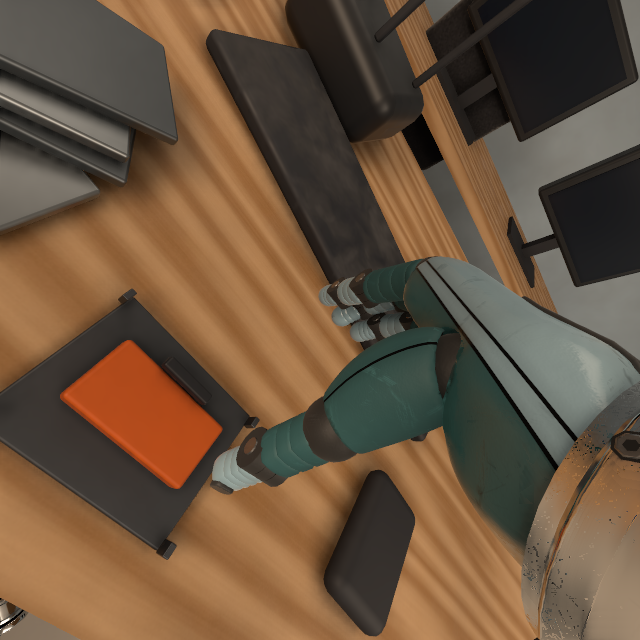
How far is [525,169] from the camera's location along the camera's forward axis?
1909 millimetres

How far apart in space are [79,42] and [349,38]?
34.8 cm

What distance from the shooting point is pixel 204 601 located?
0.240m

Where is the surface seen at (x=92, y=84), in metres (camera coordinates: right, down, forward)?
(-0.157, -0.162, 0.232)

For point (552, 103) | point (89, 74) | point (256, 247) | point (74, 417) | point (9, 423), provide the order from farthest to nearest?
point (552, 103) → point (256, 247) → point (89, 74) → point (74, 417) → point (9, 423)

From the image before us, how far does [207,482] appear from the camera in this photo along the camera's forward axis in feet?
0.857

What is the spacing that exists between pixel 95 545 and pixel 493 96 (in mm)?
1483

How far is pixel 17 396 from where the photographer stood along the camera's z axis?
7.46 inches

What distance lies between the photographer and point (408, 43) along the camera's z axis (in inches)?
37.40

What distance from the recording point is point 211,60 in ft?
1.213

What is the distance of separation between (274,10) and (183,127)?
31.1cm

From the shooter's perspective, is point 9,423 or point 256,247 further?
point 256,247

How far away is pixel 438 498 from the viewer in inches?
19.36

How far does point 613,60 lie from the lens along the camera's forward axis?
94.2cm

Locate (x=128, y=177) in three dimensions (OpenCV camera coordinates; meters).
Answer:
(-0.155, -0.115, 0.273)

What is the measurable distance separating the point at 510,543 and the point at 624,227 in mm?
1531

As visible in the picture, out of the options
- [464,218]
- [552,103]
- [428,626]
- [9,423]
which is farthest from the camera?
[464,218]

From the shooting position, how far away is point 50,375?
0.202 meters

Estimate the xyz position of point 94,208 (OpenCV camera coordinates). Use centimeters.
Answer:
(-16.7, -8.2, 24.9)

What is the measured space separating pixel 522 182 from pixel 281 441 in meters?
2.353

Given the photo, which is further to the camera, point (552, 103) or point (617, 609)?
point (552, 103)

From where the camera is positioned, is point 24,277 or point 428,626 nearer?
point 24,277

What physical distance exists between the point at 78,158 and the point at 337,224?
27.2 centimetres
